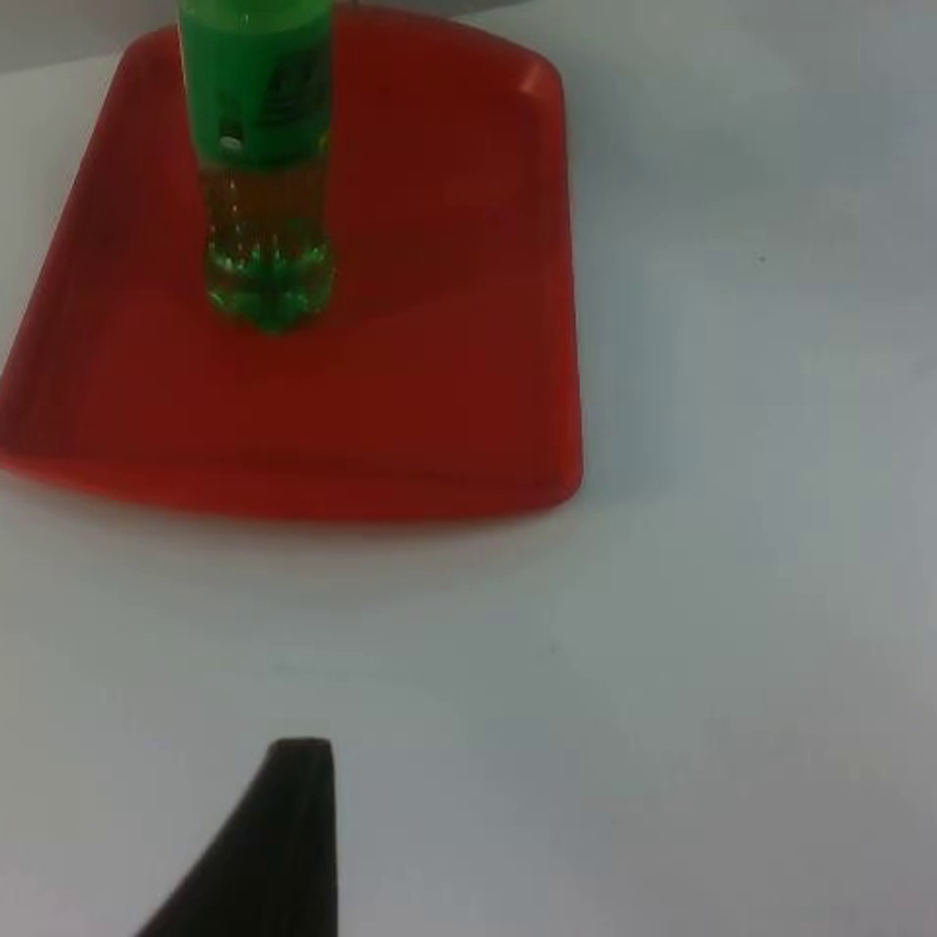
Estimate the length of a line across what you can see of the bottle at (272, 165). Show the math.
Real span ≈ 5.3 cm
Endpoints: (199, 166), (326, 165)
Span in the image = √((326 - 199)² + (166 - 165)²) = 127 px
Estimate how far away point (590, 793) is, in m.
0.424
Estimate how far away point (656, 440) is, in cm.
53.4
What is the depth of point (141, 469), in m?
0.481
